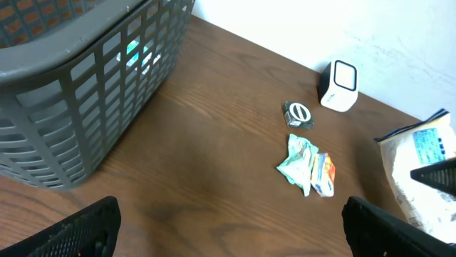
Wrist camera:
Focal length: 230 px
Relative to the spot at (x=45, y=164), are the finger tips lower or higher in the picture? Lower.
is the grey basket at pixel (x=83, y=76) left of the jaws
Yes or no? Yes.
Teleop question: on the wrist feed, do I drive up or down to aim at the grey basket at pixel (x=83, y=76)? up
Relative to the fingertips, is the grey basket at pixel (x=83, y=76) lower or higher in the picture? Higher.
